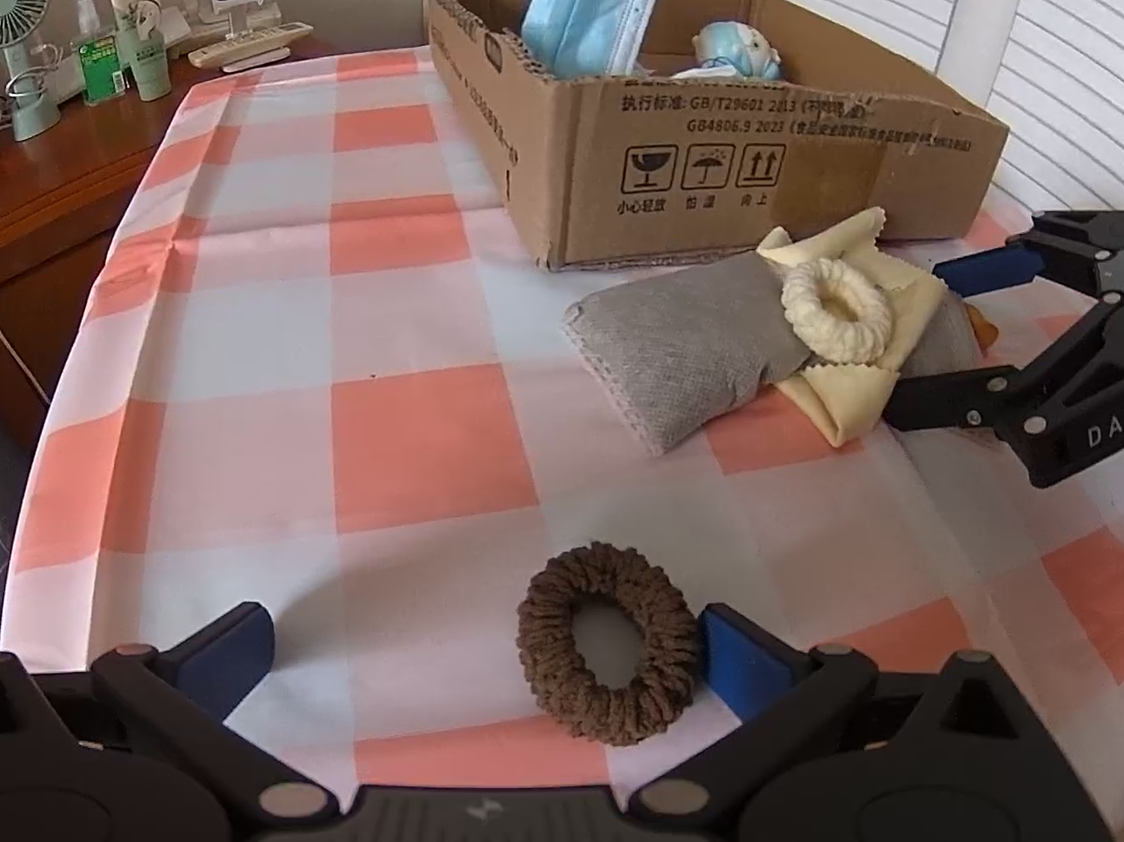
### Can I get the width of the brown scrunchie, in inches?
1.5 inches

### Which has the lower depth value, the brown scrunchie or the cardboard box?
The brown scrunchie is nearer.

